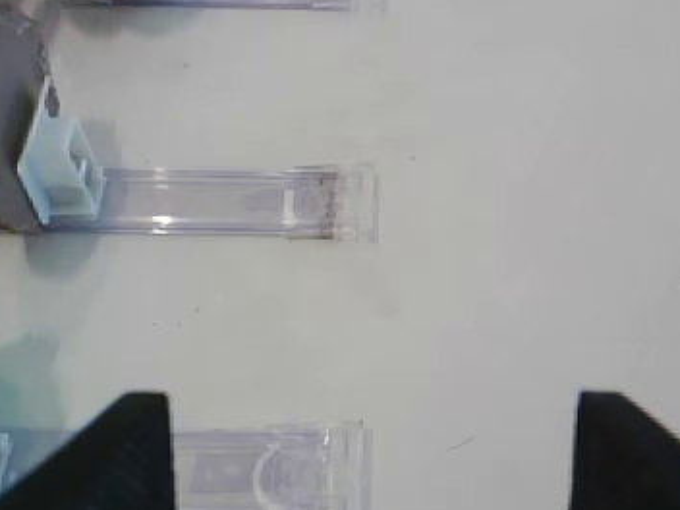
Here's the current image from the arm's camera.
(1) How far is the spot at pixel 480,169 from me, looking through this camera, in cm? Leave out the unit.
Solution: 41.8
(2) Where along the depth axis is the spot at pixel 2,252, counting from the camera, in cm? Leave out the unit.
Solution: 40.1
(3) What's the camera's distance to the spot at pixel 215,464, in cm? Leave out the unit.
Solution: 33.9
(4) How far away from the viewer does the spot at pixel 551,273 sit, in cm? Leave out the unit.
Solution: 38.2
(5) Depth to the spot at pixel 636,396, please. (in cm) Leave out the unit.
Solution: 34.7
